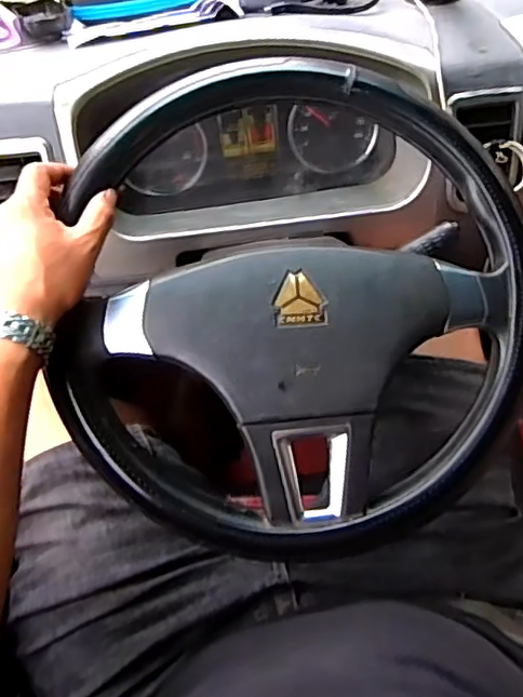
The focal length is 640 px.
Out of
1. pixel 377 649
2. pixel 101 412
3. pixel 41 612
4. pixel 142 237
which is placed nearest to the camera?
pixel 377 649

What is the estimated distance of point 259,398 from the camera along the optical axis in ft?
1.66

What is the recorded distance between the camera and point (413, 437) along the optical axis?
2.065 ft

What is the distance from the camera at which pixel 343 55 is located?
62.3cm

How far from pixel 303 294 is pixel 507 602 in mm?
354

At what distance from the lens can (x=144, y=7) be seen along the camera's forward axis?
2.329ft

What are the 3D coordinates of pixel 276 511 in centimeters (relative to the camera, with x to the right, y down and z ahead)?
(1.2, 12.6, 50.7)

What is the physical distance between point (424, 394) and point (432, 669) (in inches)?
10.58

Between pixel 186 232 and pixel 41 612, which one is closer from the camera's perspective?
pixel 41 612

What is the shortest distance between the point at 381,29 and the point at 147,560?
590mm

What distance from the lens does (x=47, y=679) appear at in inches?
24.10

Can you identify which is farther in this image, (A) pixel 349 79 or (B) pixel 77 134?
(B) pixel 77 134

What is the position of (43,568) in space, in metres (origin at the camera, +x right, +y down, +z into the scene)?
(-0.201, 0.203, 0.611)

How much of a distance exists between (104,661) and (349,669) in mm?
256

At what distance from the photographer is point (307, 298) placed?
516 millimetres

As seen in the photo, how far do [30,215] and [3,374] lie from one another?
11.9cm

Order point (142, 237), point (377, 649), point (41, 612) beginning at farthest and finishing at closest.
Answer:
point (142, 237), point (41, 612), point (377, 649)

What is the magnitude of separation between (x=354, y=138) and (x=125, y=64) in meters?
0.28

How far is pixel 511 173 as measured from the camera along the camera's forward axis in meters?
0.65

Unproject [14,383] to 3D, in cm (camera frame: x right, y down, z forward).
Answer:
(-17.0, 2.3, 44.7)

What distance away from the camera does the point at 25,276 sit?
0.46 m

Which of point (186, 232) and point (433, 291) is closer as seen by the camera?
point (433, 291)

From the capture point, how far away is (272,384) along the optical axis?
50.6 centimetres
